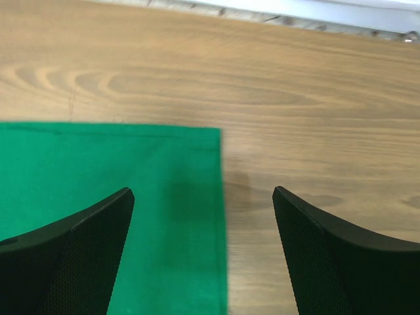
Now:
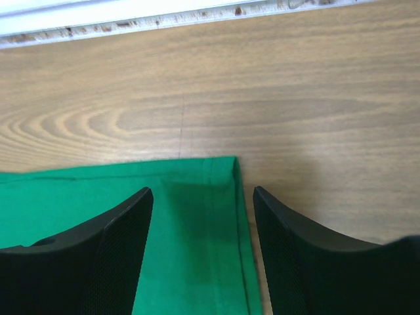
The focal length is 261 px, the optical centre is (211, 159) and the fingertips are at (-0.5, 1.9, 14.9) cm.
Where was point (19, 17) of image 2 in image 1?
out of view
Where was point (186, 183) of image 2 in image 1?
[176, 146]
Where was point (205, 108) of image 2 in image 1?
[194, 84]
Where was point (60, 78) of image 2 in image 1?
[46, 31]
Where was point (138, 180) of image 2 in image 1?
[132, 139]
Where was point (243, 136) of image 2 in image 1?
[222, 111]
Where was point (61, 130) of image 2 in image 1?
[41, 82]
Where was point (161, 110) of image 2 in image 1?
[153, 80]
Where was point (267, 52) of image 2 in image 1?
[248, 49]
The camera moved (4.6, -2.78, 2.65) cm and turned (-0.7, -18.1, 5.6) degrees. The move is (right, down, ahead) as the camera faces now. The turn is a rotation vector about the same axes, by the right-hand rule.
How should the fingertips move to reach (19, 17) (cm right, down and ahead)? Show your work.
In image 1: out of view, so can't triangulate
Depth ≈ 21.9 cm
Right of the camera ≈ -16.4 cm
Down from the camera ≈ -12.1 cm
Offset = (right, down, depth) − fingertips = (-16.4, -12.1, 21.9) − (-0.5, 1.9, 14.9) = (-15.9, -14.0, 7.0) cm
Between the fingers? no
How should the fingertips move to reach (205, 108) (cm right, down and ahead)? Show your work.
In image 1: (194, 84)
Lens distortion: small
Without the rotation = (194, 84) rotated by (0.7, 18.1, -5.6) degrees = (270, 76)
Shift in x = 270 − 205 = 65 px
Pixels from centre = 270 − 211 = 59 px
Depth = (focal length × move right − pixels from centre × move ahead) ÷ shift = (261 × 4.6 − 59 × 2.65) ÷ 65 = (1200.6 − 156.35) ÷ 65 = 1044.25 ÷ 65 = 16.1 cm
Right of the camera = (x − centre x) × depth ÷ focal length = (205 − 211) × 16.1 ÷ 261 = -0.4 cm
Down from the camera = (y − centre y) × depth ÷ focal length = (108 − 159) × 16.1 ÷ 261 = -3.1 cm
Offset = (right, down, depth) − fingertips = (-0.4, -3.1, 16.1) − (-0.5, 1.9, 14.9) = (0.1, -5.0, 1.2) cm
Between the fingers? no
